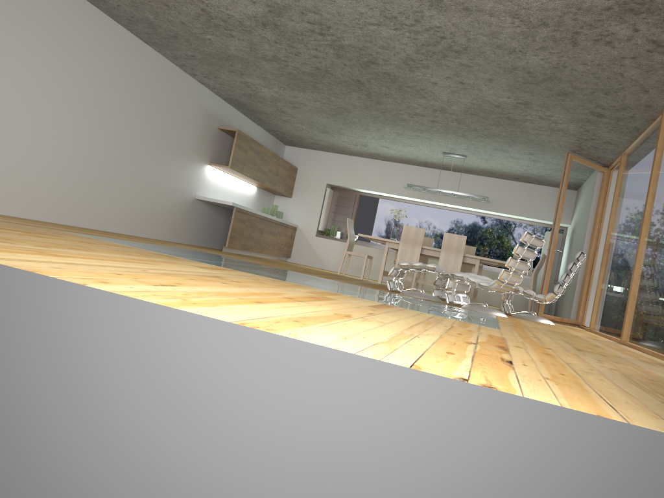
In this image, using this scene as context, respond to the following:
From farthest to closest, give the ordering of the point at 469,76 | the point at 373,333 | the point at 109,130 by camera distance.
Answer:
1. the point at 109,130
2. the point at 469,76
3. the point at 373,333

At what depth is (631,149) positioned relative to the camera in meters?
7.28

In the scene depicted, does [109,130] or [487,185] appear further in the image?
[487,185]

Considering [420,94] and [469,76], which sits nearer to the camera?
[469,76]

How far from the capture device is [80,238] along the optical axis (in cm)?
433

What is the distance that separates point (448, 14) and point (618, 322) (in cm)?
378

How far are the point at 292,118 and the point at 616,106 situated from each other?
5254mm

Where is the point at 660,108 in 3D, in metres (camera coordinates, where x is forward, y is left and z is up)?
(5.92, -3.38, 1.27)

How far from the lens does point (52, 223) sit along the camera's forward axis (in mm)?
6212

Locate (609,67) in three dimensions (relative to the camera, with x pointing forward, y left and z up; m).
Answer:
(5.19, -2.51, 1.49)

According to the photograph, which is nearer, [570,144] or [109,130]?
[109,130]

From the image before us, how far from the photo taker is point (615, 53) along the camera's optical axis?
490 centimetres

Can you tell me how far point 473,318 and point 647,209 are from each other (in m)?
2.49

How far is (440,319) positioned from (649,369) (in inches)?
47.6

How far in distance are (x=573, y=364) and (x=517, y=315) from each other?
16.7 feet

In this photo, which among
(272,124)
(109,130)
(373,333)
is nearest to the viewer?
(373,333)

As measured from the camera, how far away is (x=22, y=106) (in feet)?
18.7

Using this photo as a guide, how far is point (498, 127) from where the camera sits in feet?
25.5

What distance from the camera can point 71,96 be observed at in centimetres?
630

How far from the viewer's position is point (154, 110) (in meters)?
7.78

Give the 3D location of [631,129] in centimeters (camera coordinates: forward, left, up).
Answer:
(675, -351, 120)

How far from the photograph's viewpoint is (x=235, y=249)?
31.8 ft

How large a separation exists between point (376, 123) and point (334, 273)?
2933 millimetres
